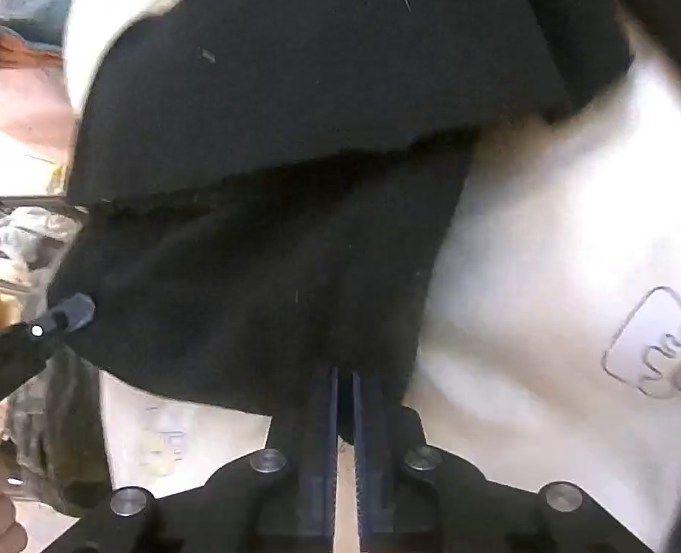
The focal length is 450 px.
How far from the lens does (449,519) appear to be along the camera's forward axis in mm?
66

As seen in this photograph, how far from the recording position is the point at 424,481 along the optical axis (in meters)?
0.08

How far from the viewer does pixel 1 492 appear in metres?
0.20

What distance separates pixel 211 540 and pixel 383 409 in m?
0.05

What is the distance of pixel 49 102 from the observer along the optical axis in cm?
59.9

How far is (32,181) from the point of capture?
6.136 feet

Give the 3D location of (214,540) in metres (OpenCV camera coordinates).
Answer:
(-0.020, 0.042, 0.062)

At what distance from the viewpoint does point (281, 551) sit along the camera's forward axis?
0.227ft

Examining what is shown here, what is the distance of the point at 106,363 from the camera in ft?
0.69

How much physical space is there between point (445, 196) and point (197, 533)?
0.11 meters

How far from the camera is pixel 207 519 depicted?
67mm

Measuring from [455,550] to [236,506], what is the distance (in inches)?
1.46

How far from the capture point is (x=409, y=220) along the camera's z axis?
0.14m

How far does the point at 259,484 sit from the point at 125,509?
25 millimetres

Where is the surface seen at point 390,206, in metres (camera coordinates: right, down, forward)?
(0.015, -0.021, 0.138)

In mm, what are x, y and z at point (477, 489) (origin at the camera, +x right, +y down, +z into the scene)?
(24, 39, 74)
